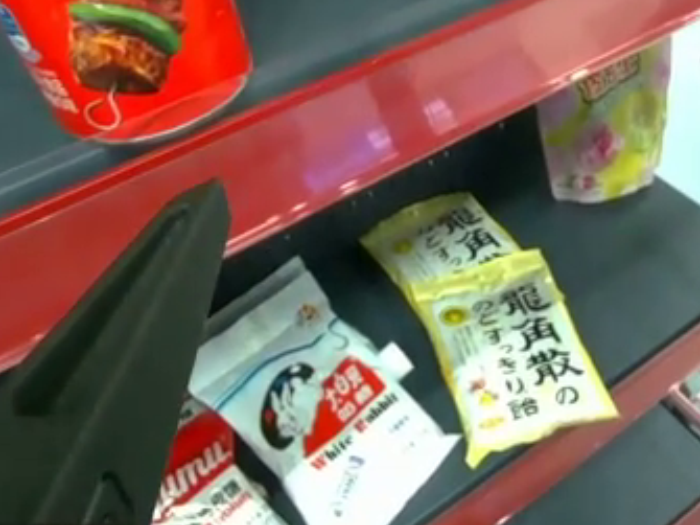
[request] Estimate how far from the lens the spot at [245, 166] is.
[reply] Approximately 232 mm.
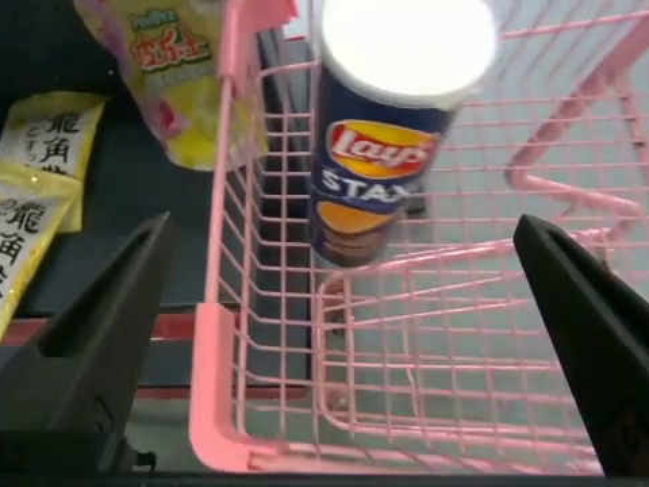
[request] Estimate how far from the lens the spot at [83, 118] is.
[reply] Approximately 533 mm.
